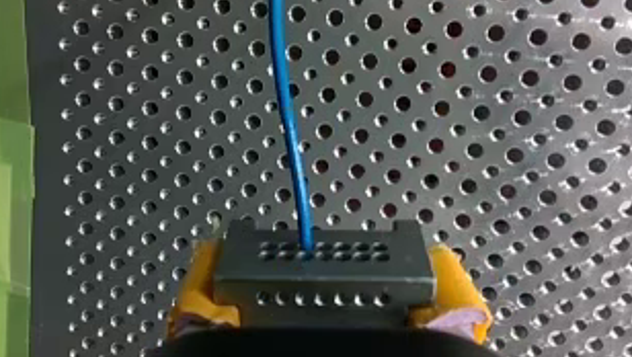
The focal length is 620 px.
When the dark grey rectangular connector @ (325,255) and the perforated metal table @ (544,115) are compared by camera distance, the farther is the perforated metal table.
